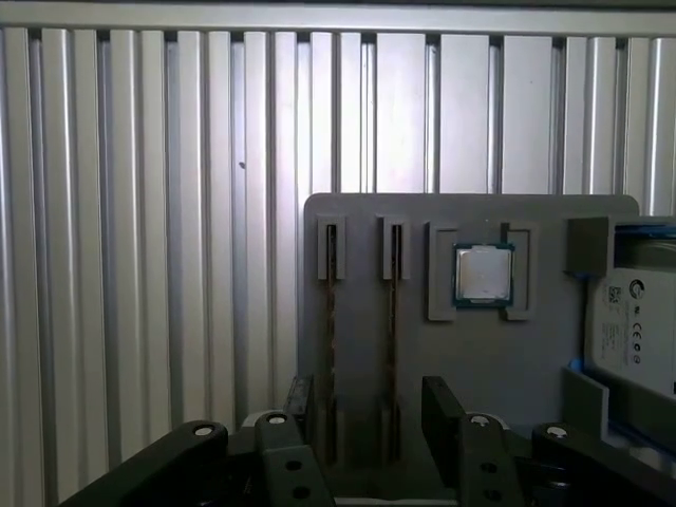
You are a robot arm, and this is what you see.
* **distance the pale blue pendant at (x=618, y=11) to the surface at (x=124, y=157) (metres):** no pale blue pendant in this image
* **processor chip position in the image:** (x=485, y=275)
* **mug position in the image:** can't see any mug
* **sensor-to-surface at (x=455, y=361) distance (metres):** 0.256
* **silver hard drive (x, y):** (x=634, y=318)
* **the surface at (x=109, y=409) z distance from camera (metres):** 0.259
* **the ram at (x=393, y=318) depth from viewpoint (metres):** 0.251
